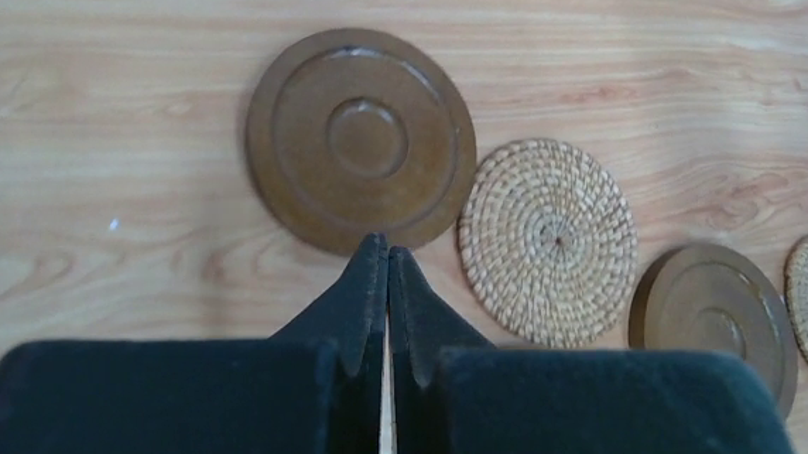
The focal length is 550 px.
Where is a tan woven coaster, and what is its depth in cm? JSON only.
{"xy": [548, 243], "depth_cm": 27.9}
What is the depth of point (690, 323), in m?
0.30
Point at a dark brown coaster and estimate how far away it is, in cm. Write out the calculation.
Position in the image: (360, 136)
Endpoints: (248, 151), (471, 128)
Apparent size = sqrt((471 - 248)^2 + (151 - 128)^2) = 224 px
Real size ≈ 10.8 cm
Depth = focal length * real size / apparent size = 550 * 10.8 / 224 = 26.5 cm
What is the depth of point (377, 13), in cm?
28.1
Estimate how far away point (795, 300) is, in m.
0.33
